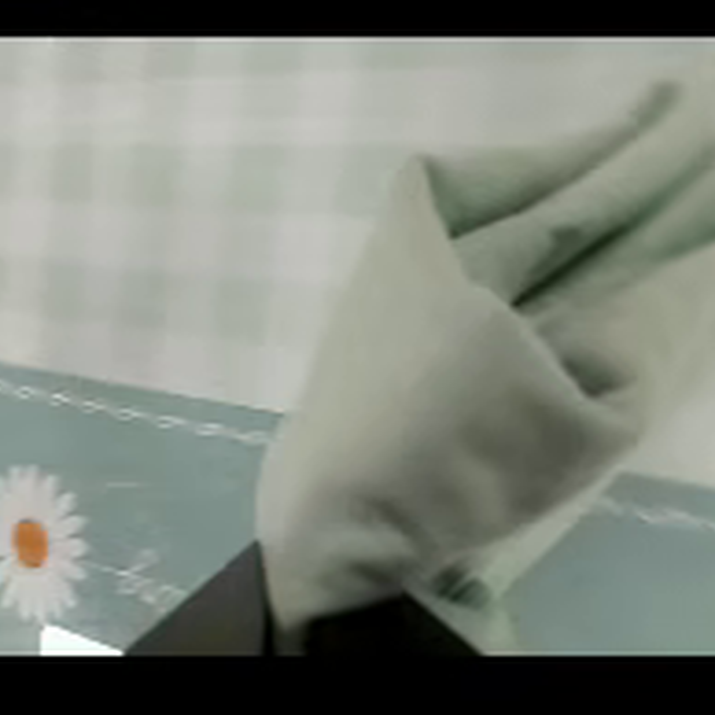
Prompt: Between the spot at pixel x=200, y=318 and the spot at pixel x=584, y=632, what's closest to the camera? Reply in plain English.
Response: It's the spot at pixel x=584, y=632.

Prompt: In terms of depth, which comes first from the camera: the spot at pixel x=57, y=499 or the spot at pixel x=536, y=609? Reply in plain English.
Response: The spot at pixel x=536, y=609 is in front.

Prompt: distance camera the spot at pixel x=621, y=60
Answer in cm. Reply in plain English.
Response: I'd estimate 41.7 cm.

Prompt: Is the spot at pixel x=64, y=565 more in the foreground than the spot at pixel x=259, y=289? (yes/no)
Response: no

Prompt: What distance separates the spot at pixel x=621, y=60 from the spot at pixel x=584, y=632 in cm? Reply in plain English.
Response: Best guess: 28.5 cm.

